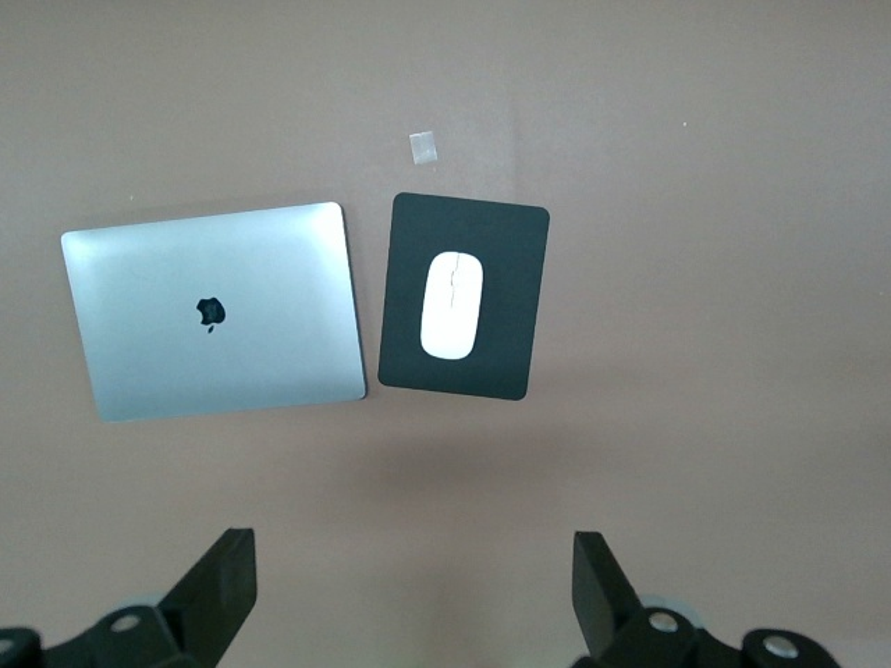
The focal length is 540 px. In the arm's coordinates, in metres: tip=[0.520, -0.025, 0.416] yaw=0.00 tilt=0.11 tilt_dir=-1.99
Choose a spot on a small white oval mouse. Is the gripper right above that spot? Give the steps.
Small white oval mouse: at (450, 316)
Where the gripper would land: (457, 326)
Error right in the image ≈ -0.007 m
Error up in the image ≈ 0.011 m
Image right, in the arm's axes = (cos(yaw), sin(yaw)) = (cos(0.00), sin(0.00)) = (1.000, 0.000)
Image up, in the arm's axes = (-sin(yaw), cos(yaw)) = (0.000, 1.000)
Move = error right × image right + error up × image up = -0.007 × (1.000, 0.000) + 0.011 × (0.000, 1.000) = (-0.007, 0.011) m
Target = tip + move = (0.520, -0.025) + (-0.007, 0.011) = (0.513, -0.014) m
Distance to move = √((-0.007)² + 0.011²) = 0.013 m
Lined up (within 0.02 m)? 0.013 < 0.02, so yes
